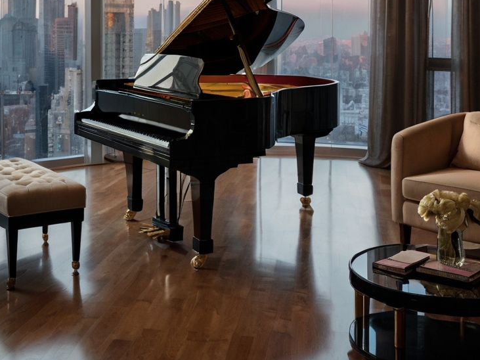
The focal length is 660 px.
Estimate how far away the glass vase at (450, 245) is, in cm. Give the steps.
Edges: (454, 230), (454, 266)
Real size ≈ 15.2 cm
Size in the image = 266 - 230 = 36 px
Distance from the camera = focal length * real size / size in the image = 660 * 15.2 / 36 = 278.7 cm
